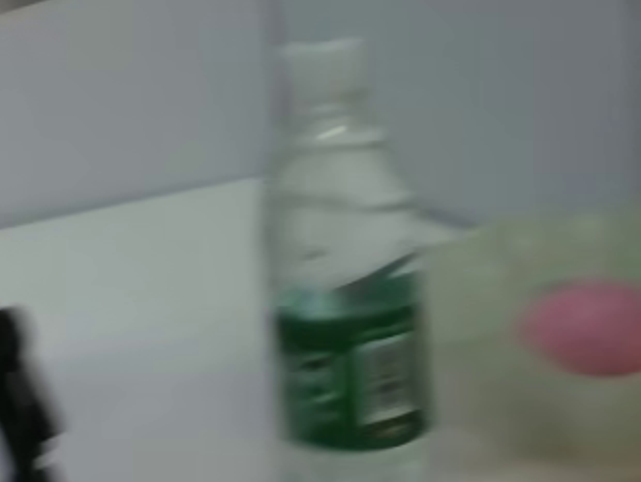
<question>I need the actual distance from the surface at (311, 226) to the bottle located at (348, 332), not the on-screen one.
[1] 4.0 cm
[2] 2.0 cm
[3] 16.8 cm
[4] 8.2 cm</question>
<answer>1</answer>
<question>What's the z-distance of the surface at (56, 5) from the camera?
[1] 21.8 cm
[2] 89.4 cm
[3] 55.8 cm
[4] 34.9 cm</question>
<answer>2</answer>
<question>How much farther from the viewer is the surface at (50, 315) than the bottle located at (348, 332)?
[1] 14.3 cm
[2] 27.2 cm</question>
<answer>2</answer>
<question>Which one is closer up, the surface at (503, 445) or the surface at (338, 348)?
[1] the surface at (338, 348)
[2] the surface at (503, 445)</question>
<answer>1</answer>
<question>quick q: the surface at (311, 226) farther from cam than the surface at (528, 284)?
[1] Yes
[2] No</question>
<answer>2</answer>
<question>what is distance between the surface at (336, 410) and the surface at (338, 348)
[1] 1.3 cm
[2] 2.4 cm</question>
<answer>2</answer>
<question>what is distance of the surface at (336, 410) to the camera
[1] 88.4 cm
[2] 46.2 cm</question>
<answer>2</answer>
